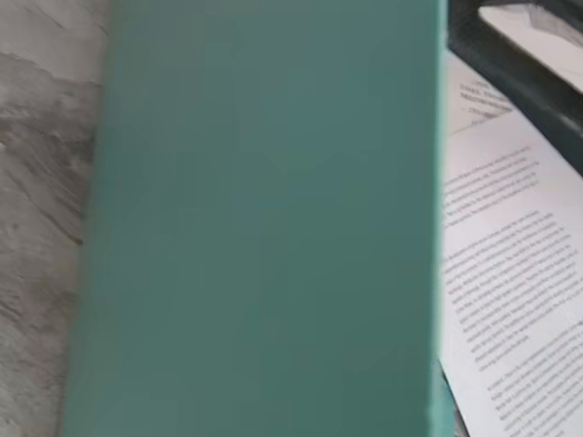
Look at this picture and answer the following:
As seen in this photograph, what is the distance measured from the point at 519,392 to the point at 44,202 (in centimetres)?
34.0

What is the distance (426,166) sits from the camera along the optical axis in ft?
0.29

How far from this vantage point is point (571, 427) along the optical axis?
467 mm

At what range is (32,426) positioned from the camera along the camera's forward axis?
252 mm

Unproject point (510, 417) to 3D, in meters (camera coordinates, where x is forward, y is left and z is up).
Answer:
(0.433, -0.138, -0.124)

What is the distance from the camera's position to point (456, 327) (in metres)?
0.43

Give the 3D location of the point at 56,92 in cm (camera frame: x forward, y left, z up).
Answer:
(30.2, 12.9, 6.6)

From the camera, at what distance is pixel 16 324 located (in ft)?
0.85

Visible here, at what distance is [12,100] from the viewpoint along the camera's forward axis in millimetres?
286

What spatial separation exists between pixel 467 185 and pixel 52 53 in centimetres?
30.8

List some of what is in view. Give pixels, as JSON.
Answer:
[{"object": "cover", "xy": [262, 247]}]

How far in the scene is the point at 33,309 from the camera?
26.6cm

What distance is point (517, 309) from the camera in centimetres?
46.9
